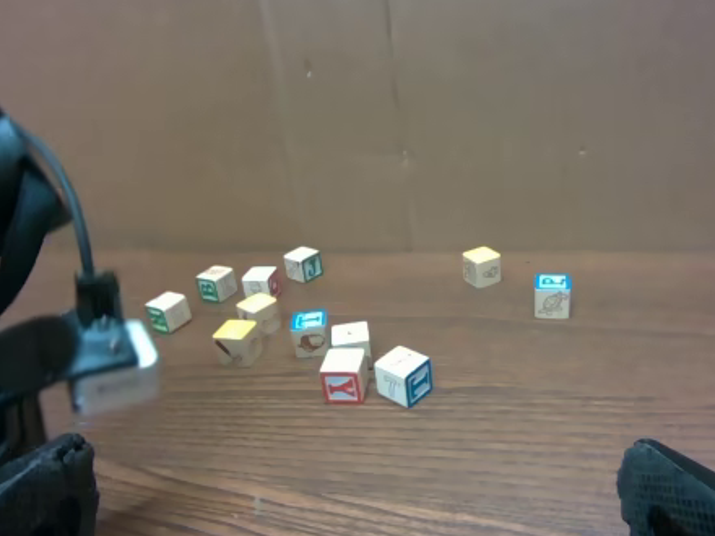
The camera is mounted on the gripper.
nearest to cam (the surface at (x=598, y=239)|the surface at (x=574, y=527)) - the surface at (x=574, y=527)
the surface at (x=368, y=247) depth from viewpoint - 67 cm
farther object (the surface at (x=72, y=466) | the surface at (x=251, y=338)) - the surface at (x=251, y=338)
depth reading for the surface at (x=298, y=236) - 70 cm
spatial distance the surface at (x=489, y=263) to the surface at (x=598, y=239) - 14 cm
